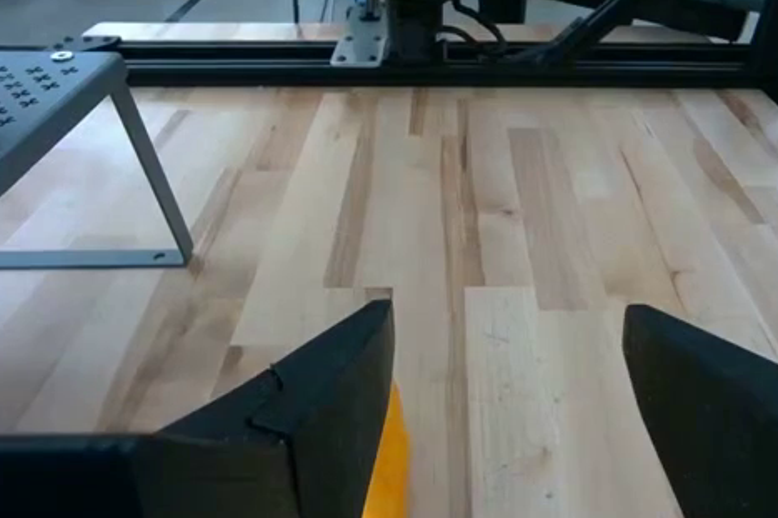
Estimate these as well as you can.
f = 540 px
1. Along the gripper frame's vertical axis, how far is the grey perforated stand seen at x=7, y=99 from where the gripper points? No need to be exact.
up by 0.03 m
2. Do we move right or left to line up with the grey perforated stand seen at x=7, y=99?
left
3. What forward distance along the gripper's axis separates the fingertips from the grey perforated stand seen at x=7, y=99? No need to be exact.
roughly 0.14 m
